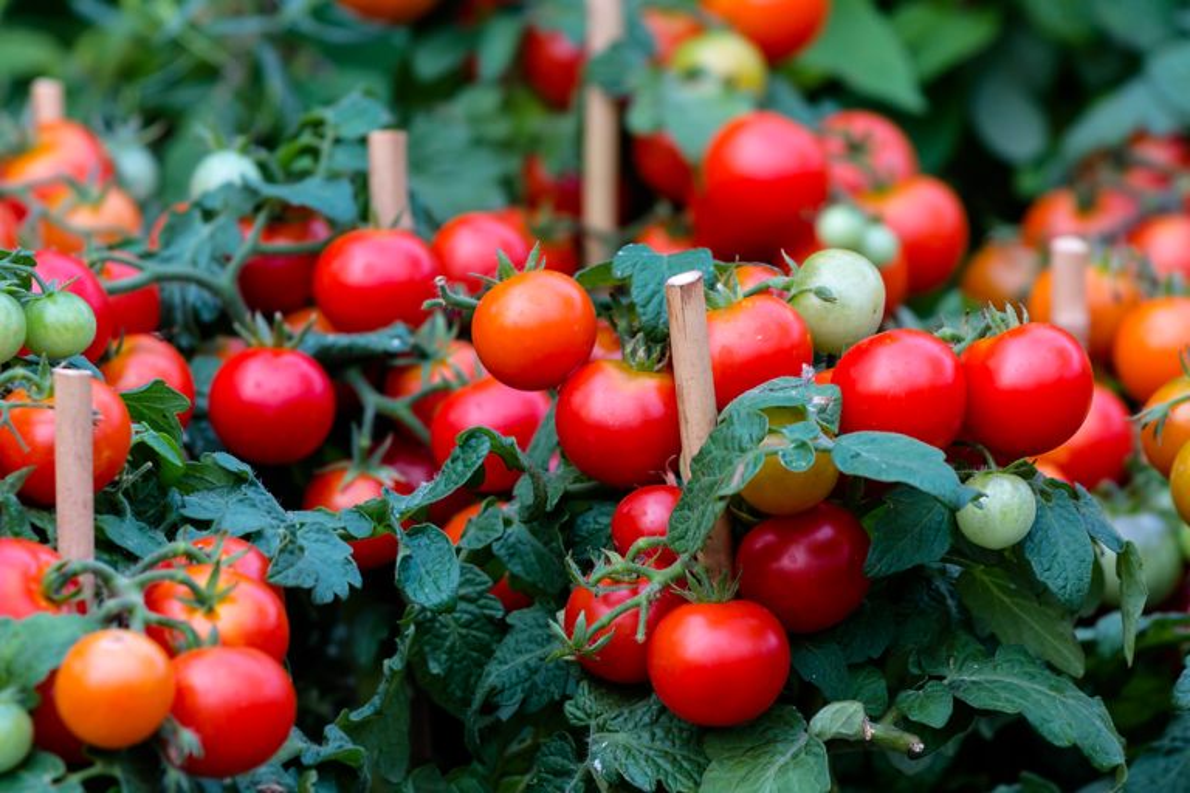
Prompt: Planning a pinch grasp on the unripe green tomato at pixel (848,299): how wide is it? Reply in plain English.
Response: Just about 25 mm.

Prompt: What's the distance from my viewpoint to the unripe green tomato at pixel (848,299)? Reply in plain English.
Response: 396 mm from the camera.

